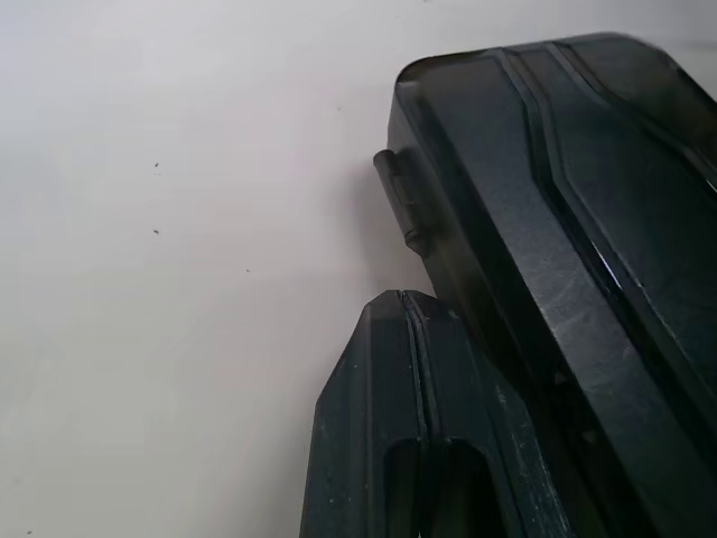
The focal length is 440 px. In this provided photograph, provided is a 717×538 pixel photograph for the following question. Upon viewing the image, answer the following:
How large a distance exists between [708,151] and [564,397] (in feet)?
0.216

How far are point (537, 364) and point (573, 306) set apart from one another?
0.038ft

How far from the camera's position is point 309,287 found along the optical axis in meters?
0.106

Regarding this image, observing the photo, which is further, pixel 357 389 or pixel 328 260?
pixel 328 260

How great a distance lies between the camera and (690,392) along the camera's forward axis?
6.6 centimetres

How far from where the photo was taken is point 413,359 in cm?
6.9

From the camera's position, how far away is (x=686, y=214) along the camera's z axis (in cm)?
8.5

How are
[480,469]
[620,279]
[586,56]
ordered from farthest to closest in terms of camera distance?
[586,56] > [620,279] > [480,469]

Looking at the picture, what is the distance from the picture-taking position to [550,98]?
10.0 centimetres

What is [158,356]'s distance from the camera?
0.317 feet

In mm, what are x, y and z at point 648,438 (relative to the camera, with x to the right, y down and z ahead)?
(42, 25, 64)

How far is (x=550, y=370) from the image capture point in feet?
0.232

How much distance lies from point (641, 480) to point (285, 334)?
0.230 ft

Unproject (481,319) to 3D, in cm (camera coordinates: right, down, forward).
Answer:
(2.3, 0.9, 8.4)

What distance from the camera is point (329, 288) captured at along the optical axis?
0.350 ft

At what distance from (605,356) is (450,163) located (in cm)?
4.7

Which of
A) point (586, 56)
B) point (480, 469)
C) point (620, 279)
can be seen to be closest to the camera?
point (480, 469)

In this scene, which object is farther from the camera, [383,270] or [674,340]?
[383,270]

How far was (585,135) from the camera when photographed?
0.094m

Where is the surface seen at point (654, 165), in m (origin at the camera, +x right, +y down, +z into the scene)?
(0.062, -0.022, 0.091)

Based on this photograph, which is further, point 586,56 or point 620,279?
point 586,56

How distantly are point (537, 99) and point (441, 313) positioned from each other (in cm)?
5.6

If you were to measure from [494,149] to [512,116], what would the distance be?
0.012m
